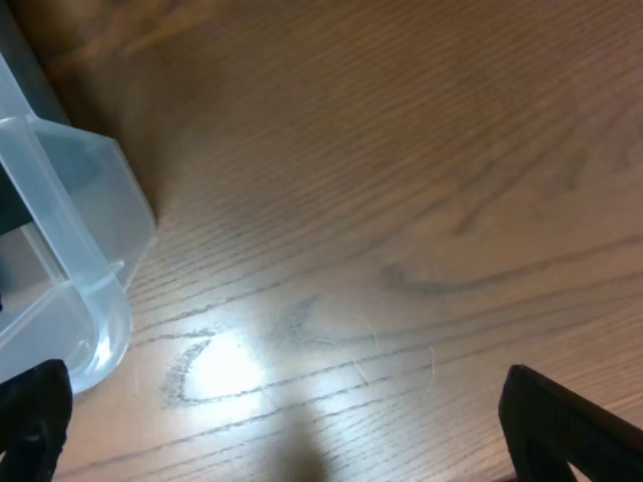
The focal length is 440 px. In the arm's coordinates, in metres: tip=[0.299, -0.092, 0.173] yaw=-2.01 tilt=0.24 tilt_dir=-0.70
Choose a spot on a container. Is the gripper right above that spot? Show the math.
Container: pixel (85, 233)
Spot straight below the gripper: (269, 236)
Error right in the image: about -0.062 m
Error up in the image: about 0.026 m
Image right, in the arm's axes = (cos(yaw), sin(yaw)) = (cos(-2.01), sin(-2.01)) = (-0.425, -0.905)
Image up, in the arm's axes = (-sin(yaw), cos(yaw)) = (0.905, -0.425)
Move = error right * image right + error up * image up = -0.062 * (-0.425, -0.905) + 0.026 * (0.905, -0.425) = (0.050, 0.045) m
Target = tip + move = (0.299, -0.092) + (0.050, 0.045) = (0.349, -0.047) m
Length of the move = sqrt(0.050^2 + 0.045^2) = 0.067 m
Lined up (within 0.02 m)? 0.067 >= 0.02, so no
